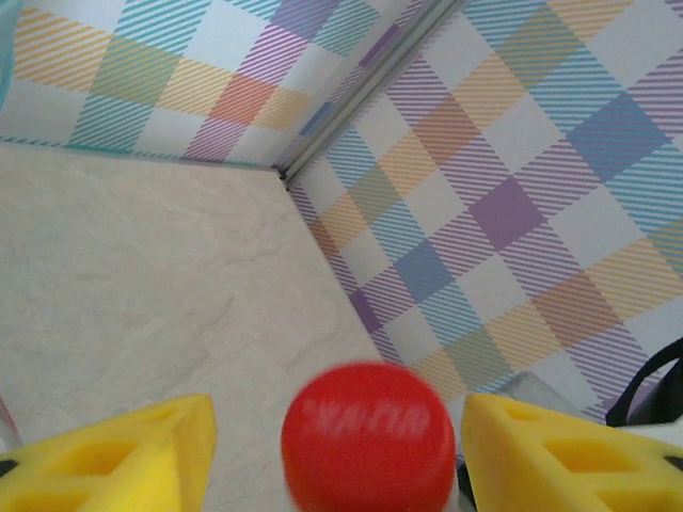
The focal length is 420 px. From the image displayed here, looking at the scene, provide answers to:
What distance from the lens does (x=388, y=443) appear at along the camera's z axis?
72 mm

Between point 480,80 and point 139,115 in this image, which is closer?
point 139,115

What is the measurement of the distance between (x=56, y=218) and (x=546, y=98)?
67.6cm

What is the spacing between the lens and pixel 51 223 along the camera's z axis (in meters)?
0.472

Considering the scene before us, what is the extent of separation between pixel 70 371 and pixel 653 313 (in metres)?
0.709

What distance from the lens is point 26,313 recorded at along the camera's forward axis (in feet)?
1.328

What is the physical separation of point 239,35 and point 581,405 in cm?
72.3

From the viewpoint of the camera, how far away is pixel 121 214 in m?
0.542

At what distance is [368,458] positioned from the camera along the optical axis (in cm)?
7.1

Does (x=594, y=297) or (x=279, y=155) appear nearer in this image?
(x=594, y=297)

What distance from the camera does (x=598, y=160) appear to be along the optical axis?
22.99 inches

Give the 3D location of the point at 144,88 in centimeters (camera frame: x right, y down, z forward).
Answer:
(-25.1, -22.3, 54.7)

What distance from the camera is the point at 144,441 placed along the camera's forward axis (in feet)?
0.226

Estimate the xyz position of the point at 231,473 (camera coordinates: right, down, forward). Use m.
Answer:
(-0.113, 0.234, 0.450)

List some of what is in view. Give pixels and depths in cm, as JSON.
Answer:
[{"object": "red cap", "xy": [368, 440], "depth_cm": 7.3}]

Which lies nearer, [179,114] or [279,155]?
[179,114]

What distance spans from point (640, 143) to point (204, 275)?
61.5cm

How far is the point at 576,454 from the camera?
71 mm
